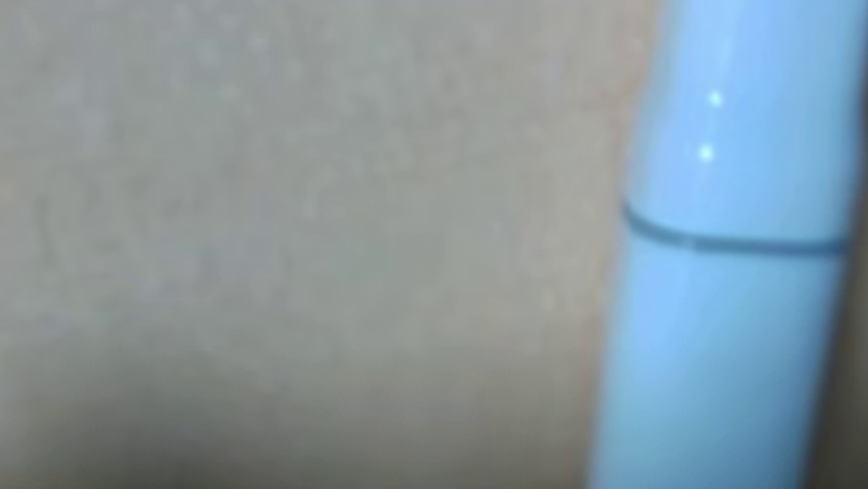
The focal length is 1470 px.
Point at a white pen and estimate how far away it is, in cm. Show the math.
Pixel: (748, 148)
Opposite edges: (619, 289), (832, 324)
Size in pixels = sqrt((832 - 619)^2 + (324 - 289)^2) = 216 px
True size ≈ 1.6 cm
Distance = focal length * true size / size in pixels = 1470 * 1.6 / 216 = 10.9 cm
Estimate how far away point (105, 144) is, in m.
0.12
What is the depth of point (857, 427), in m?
0.13
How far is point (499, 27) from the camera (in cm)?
11.6
